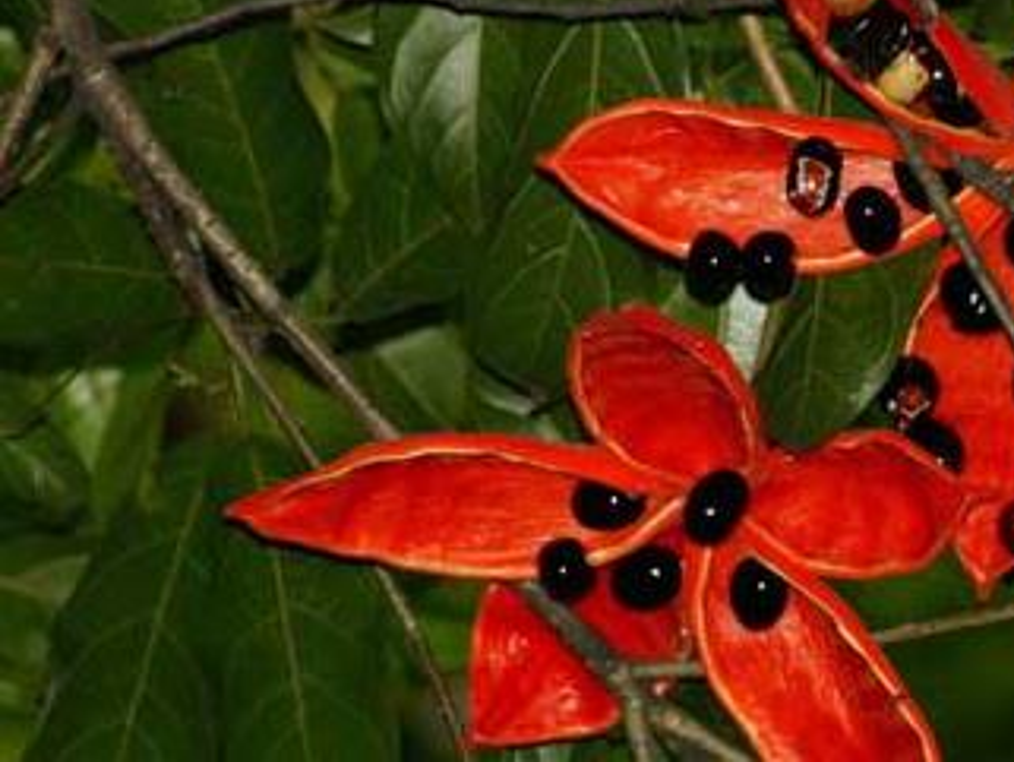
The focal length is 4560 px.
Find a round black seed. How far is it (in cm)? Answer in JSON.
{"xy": [870, 39], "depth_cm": 64.3}
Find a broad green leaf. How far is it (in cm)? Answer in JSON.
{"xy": [235, 105], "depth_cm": 72.2}
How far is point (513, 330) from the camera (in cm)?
69.3
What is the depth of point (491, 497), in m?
0.662
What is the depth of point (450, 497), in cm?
65.7
